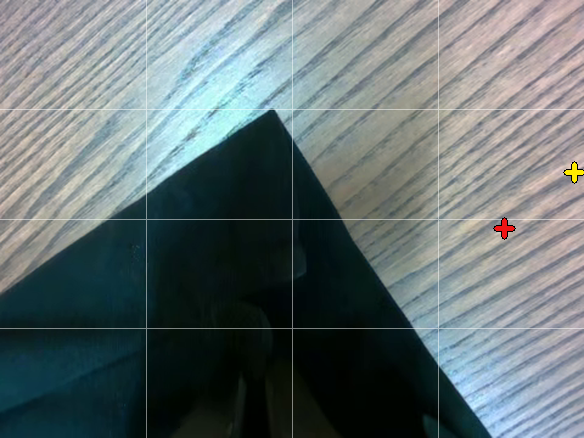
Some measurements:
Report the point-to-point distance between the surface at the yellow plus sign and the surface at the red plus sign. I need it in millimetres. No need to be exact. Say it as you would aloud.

thirty-three millimetres

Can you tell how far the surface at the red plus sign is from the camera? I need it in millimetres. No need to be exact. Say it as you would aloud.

one hundred sixty-three millimetres

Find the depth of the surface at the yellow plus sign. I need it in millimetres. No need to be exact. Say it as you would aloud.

one hundred sixty millimetres

